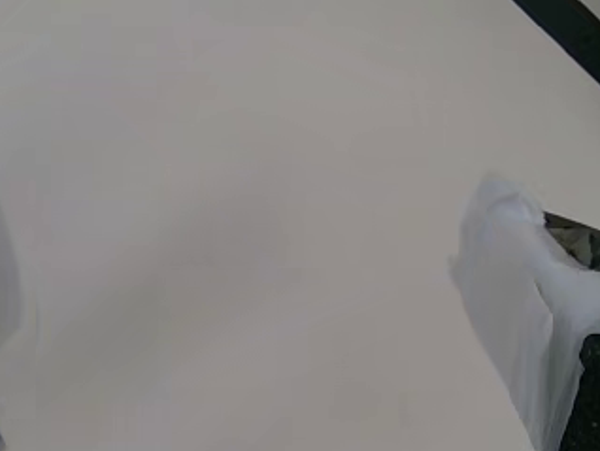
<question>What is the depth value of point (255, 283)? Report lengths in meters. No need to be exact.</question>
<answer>0.36 meters</answer>
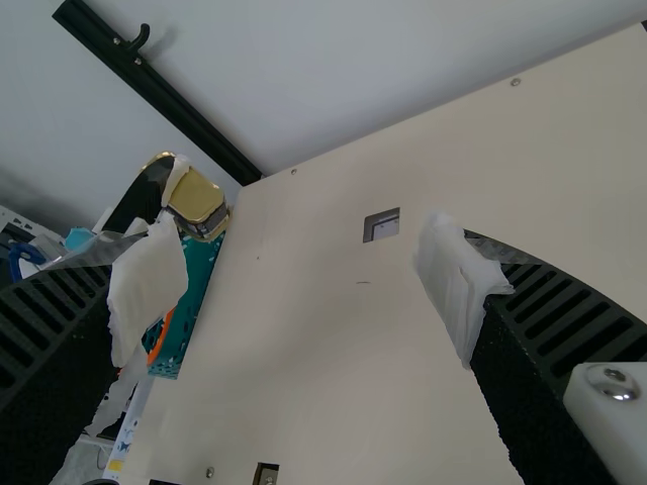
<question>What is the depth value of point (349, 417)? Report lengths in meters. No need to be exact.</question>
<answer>0.48 meters</answer>
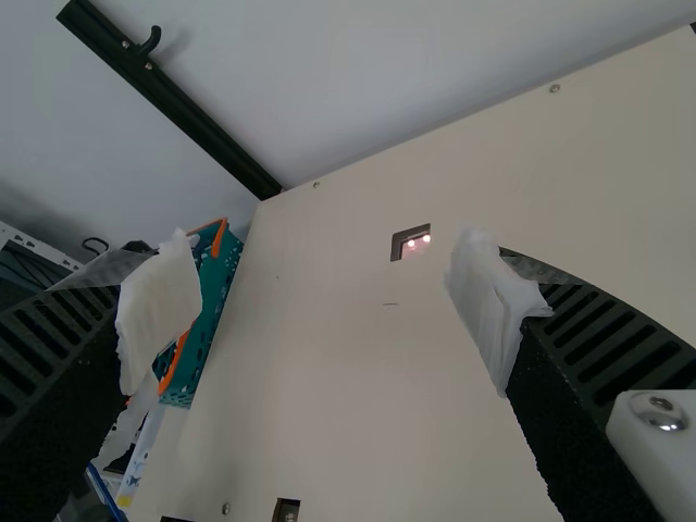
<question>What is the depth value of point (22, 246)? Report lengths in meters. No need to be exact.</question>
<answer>1.10 meters</answer>
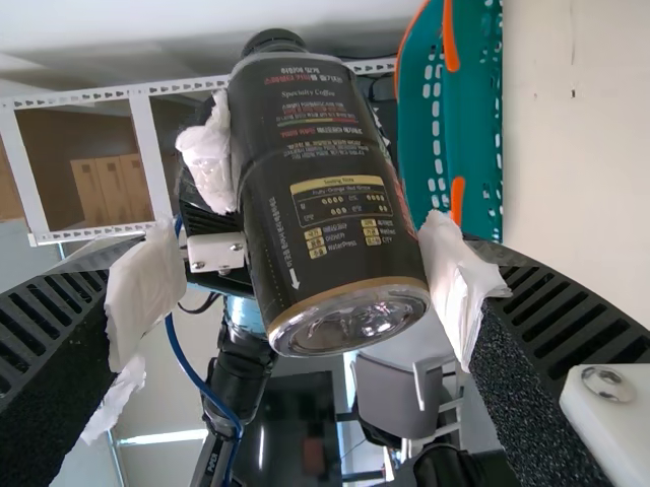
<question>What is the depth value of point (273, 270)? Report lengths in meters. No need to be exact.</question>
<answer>0.13 meters</answer>
